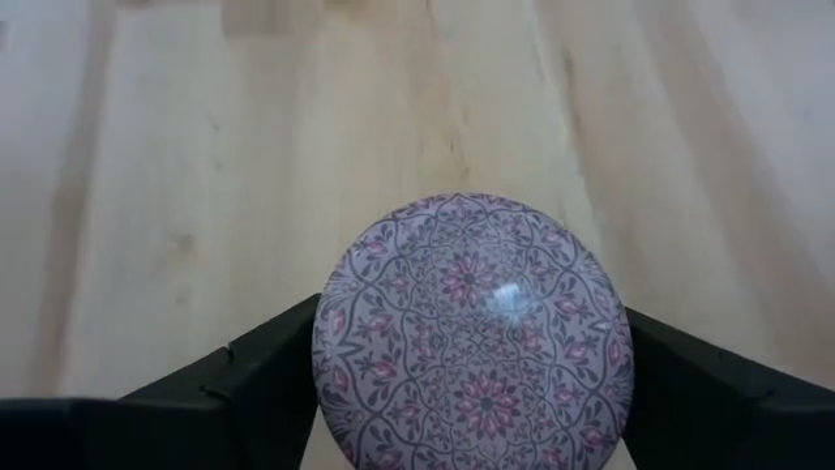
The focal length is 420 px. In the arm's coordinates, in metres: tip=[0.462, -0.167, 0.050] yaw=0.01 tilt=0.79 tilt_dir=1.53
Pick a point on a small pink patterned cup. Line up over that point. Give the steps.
Small pink patterned cup: at (472, 332)
Where the gripper would land: (460, 312)
Gap right in the image: about -0.002 m
Gap up in the image: about -0.013 m
Image right, in the arm's axes = (cos(yaw), sin(yaw)) = (cos(0.01), sin(0.01)) = (1.000, 0.010)
Image up, in the arm's axes = (-sin(yaw), cos(yaw)) = (-0.010, 1.000)
Move = gap right * image right + gap up * image up = -0.002 * (1.000, 0.010) + (-0.013) * (-0.010, 1.000) = (-0.002, -0.013) m
New position = tip + move = (0.462, -0.167) + (-0.002, -0.013) = (0.460, -0.180) m
Length of the move = sqrt((-0.002)^2 + (-0.013)^2) = 0.013 m
Lined up already (within 0.02 m)? 0.013 < 0.02, so yes
